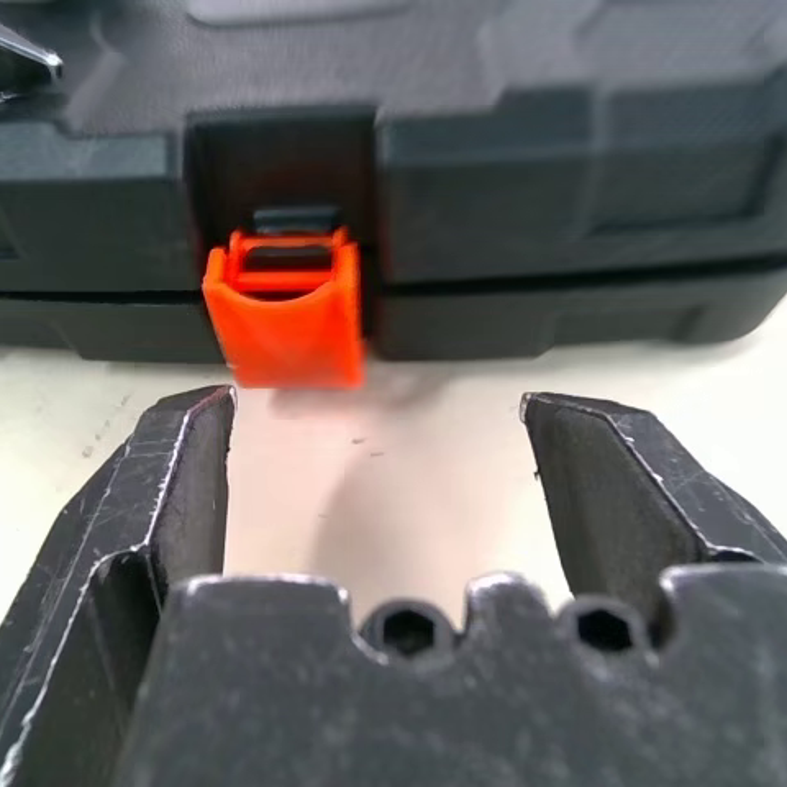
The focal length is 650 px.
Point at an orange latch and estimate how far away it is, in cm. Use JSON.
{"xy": [281, 294], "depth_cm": 12.3}
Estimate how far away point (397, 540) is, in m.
0.127
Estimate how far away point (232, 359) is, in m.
0.129
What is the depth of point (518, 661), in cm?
5.3
